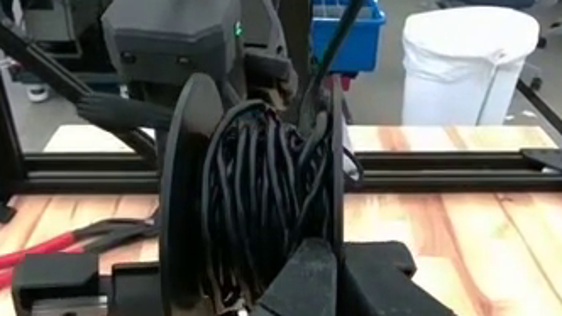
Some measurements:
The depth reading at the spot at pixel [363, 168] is 73.2 centimetres.
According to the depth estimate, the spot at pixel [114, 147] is 78.3 centimetres from the camera.
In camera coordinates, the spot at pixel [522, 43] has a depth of 173.4 centimetres.
